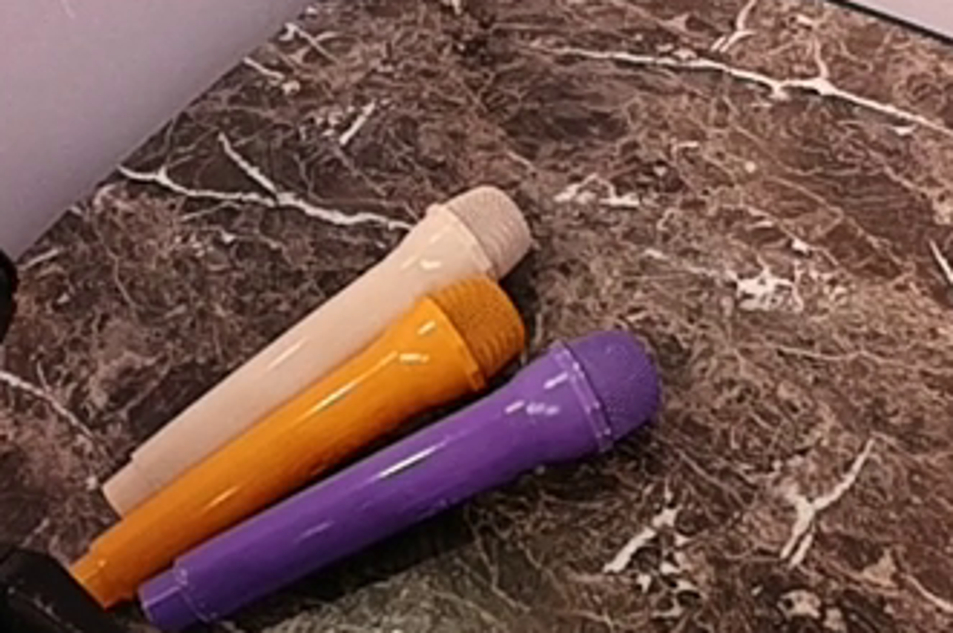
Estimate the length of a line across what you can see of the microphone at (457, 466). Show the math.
True span: about 22.9 cm
Edges: (167, 629), (649, 359)
Span in pixels = sqrt((649 - 167)^2 + (629 - 359)^2) = 552 px
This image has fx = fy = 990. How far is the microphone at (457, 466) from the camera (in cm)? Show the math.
Distance = focal length * true span / span in pixels = 990 * 22.9 / 552 = 41.1 cm
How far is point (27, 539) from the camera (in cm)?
45.9
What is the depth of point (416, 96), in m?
0.58
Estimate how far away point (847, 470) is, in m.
0.39
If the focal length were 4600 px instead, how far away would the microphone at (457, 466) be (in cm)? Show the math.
Distance = focal length * true span / span in pixels = 4600 * 22.9 / 552 = 190.8 cm
